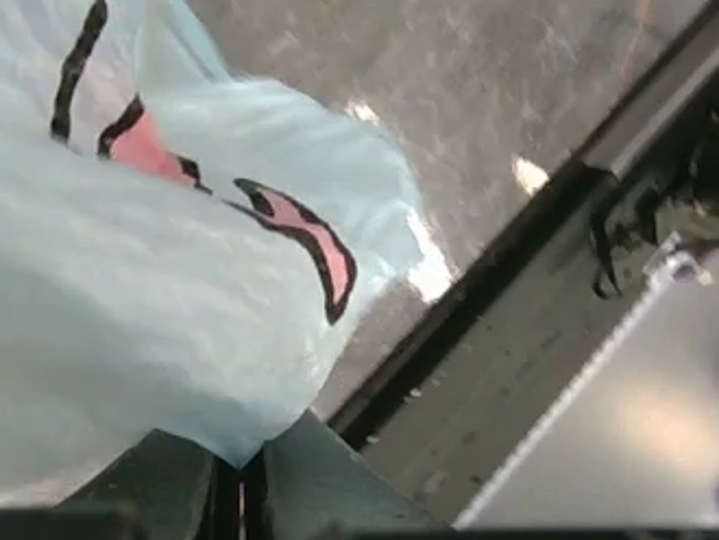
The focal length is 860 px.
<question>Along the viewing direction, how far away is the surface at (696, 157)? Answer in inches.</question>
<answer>approx. 20.5 inches</answer>
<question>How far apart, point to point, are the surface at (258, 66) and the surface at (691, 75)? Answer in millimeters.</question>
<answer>approx. 309 millimeters</answer>
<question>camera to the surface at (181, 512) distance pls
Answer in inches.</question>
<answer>approx. 3.0 inches</answer>
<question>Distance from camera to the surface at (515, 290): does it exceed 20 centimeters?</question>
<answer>yes</answer>
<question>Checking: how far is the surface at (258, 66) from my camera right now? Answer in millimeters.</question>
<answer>approx. 298 millimeters</answer>
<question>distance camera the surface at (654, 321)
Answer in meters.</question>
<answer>approx. 0.598 meters</answer>
